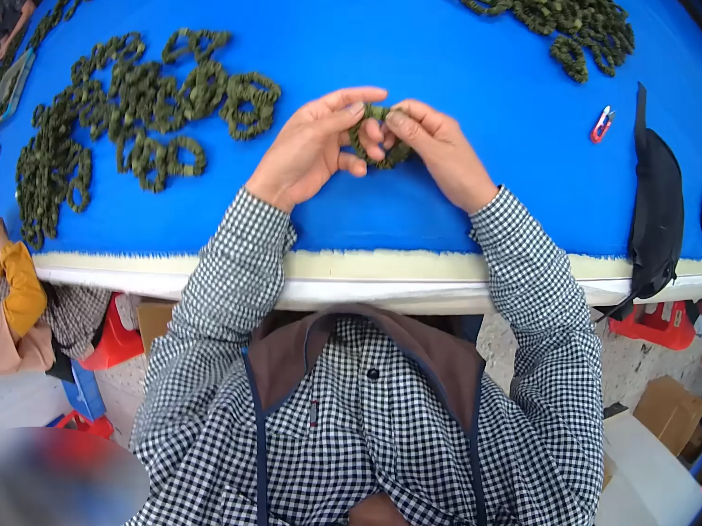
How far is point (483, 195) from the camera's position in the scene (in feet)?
0.78

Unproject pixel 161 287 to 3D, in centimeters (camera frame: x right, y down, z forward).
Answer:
(-27.2, 3.6, 34.7)

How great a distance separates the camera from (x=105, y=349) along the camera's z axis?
726mm

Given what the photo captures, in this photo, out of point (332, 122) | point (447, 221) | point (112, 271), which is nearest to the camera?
point (332, 122)

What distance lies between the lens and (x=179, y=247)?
34.2cm

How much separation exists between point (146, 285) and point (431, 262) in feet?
1.30

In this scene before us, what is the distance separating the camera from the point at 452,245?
0.31 meters

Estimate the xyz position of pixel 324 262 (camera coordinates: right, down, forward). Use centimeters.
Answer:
(-3.0, 0.0, 32.5)

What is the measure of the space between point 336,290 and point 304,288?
37 mm

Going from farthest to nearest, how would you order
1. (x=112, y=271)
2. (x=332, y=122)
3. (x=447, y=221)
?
(x=112, y=271)
(x=447, y=221)
(x=332, y=122)

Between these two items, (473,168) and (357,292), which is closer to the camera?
(473,168)

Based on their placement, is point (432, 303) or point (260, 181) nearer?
point (260, 181)

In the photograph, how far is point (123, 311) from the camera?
1282 millimetres

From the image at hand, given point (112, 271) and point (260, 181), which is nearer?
point (260, 181)

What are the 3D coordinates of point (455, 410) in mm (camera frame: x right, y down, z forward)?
(91, 126, 211)

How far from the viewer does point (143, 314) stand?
2.784 ft

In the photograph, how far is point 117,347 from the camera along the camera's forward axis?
2.520 feet

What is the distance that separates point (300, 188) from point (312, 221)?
0.07m

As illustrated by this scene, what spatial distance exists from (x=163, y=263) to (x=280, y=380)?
10.01 inches

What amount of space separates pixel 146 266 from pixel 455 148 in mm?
423

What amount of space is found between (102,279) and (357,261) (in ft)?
1.44

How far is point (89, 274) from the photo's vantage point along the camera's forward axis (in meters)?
0.36

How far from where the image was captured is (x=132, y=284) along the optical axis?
0.35m
